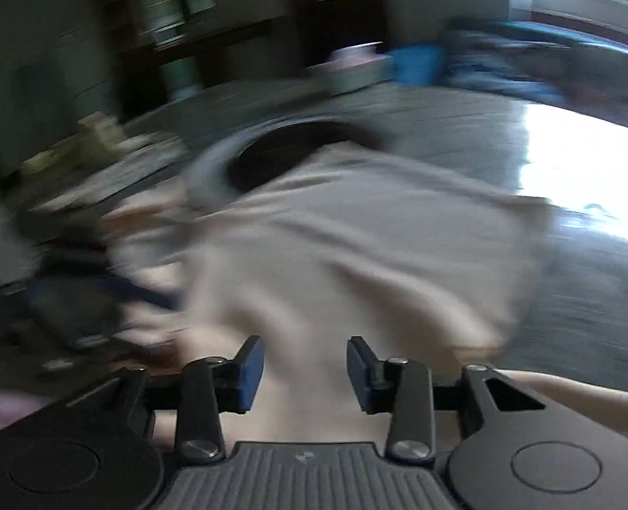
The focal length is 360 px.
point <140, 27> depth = 3.446 m.
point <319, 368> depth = 0.211 m.
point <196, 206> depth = 0.402 m.
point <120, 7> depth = 3.277 m.
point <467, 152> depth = 0.399 m.
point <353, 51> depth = 0.625 m.
